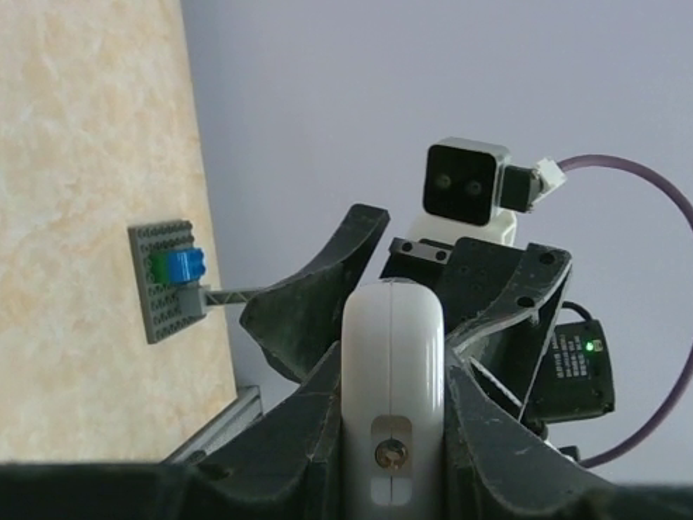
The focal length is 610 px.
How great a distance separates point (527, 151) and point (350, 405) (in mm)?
807

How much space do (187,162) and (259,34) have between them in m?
0.23

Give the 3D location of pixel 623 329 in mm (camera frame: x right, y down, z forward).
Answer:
(398, 99, 840)

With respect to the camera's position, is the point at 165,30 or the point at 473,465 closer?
the point at 473,465

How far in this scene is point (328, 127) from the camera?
89.8 centimetres

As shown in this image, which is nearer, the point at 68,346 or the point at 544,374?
the point at 544,374

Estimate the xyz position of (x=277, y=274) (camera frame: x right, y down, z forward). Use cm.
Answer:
(-10.4, 2.3, 94.6)

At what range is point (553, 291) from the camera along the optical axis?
269 mm

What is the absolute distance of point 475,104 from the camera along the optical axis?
849mm

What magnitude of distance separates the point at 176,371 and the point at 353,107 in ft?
1.44

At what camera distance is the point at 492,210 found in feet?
1.07

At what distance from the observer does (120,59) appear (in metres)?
0.69

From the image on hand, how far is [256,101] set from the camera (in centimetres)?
91.6

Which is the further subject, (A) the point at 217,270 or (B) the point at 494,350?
(A) the point at 217,270

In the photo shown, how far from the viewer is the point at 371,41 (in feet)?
2.86

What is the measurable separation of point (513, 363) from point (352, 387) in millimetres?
187

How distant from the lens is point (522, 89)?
0.83 metres

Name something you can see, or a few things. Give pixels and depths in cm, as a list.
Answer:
- grey baseplate [162,314]: 70.2 cm
